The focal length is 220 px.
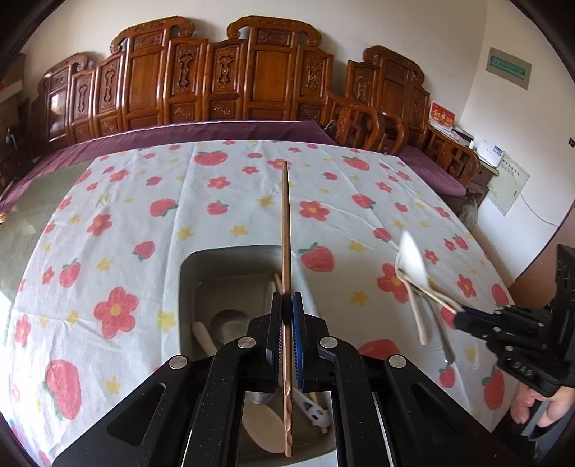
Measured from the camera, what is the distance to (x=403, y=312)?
262 mm

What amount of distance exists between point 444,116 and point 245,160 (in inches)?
66.39

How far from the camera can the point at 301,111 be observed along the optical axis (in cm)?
107.4

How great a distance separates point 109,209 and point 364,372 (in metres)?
0.442

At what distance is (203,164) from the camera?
43.6cm

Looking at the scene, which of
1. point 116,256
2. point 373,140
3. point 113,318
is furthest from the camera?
point 373,140

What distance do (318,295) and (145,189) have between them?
36.5cm

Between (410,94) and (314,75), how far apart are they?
708 mm

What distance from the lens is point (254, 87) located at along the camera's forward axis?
0.943 m

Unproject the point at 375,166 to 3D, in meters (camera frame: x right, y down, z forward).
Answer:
(0.255, -0.223, 0.572)

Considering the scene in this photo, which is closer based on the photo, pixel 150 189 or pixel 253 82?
pixel 150 189

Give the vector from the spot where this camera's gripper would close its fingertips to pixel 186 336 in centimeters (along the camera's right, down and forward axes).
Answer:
(-9.1, 4.9, 4.3)

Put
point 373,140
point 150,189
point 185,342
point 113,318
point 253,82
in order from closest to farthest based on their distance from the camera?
point 185,342 < point 113,318 < point 150,189 < point 373,140 < point 253,82

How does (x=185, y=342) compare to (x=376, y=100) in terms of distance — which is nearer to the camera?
(x=185, y=342)

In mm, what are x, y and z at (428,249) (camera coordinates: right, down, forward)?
(271, 10, 361)

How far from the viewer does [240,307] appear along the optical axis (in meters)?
0.236

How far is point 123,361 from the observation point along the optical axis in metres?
0.162

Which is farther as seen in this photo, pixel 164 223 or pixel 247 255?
pixel 164 223

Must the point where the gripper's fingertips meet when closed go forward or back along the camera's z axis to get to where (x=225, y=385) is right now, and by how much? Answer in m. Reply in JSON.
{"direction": "back", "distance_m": 0.075}

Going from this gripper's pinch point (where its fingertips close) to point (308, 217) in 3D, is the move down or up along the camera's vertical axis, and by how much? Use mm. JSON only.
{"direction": "up", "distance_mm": 80}

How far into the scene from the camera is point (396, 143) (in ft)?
2.448

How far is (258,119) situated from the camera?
1057mm

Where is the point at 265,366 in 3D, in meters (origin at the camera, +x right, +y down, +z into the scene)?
(-0.008, 0.044, 0.071)

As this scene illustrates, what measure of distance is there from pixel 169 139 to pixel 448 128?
6.221 ft

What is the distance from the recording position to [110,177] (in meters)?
0.372

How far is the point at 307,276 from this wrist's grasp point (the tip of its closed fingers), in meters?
0.154

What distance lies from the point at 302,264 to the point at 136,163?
461 mm
